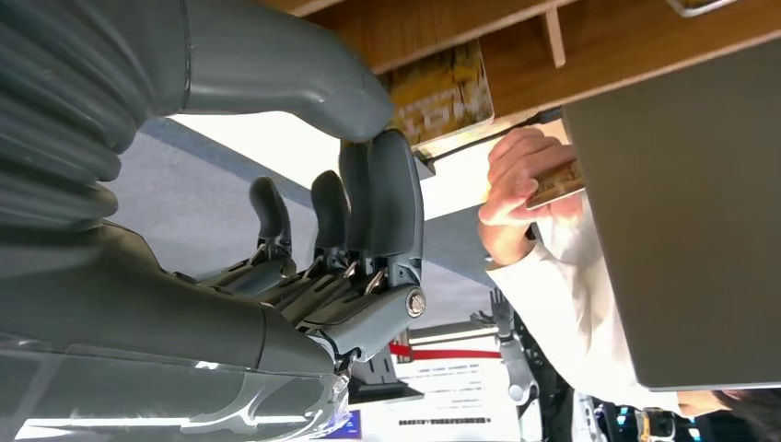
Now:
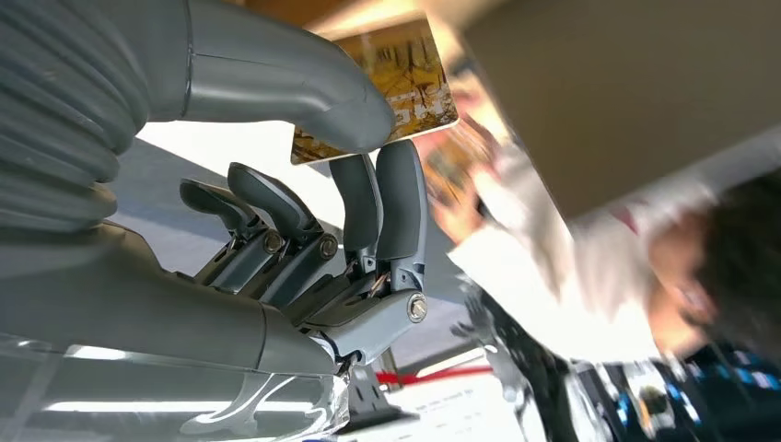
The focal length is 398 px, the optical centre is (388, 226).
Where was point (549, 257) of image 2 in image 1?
[588, 291]
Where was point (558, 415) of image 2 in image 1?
[559, 417]
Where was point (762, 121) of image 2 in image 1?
out of view
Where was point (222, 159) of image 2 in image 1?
[282, 161]
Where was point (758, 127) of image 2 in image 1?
out of view
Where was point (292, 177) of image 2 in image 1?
hidden
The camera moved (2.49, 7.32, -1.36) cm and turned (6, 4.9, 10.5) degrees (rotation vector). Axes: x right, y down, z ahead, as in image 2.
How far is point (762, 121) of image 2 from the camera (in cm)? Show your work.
Same point in image 1: out of view, so can't triangulate
Depth by eye ≈ 17.9 cm
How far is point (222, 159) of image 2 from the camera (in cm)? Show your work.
Same point in image 1: (282, 161)
Lens distortion: small
Corrected for the turn = (282, 161) rotated by (-6, -4.9, -10.5) degrees = (239, 226)
Shift in y = 226 − 159 = 67 px
Pixels from centre = 226 − 226 = 0 px
Depth = (focal length × move down − pixels from centre × move ahead) ÷ shift = (398 × 7.32 − 0 × (-1.36)) ÷ 67 = (2913.36 − 0) ÷ 67 = 2913.36 ÷ 67 = 43.5 cm
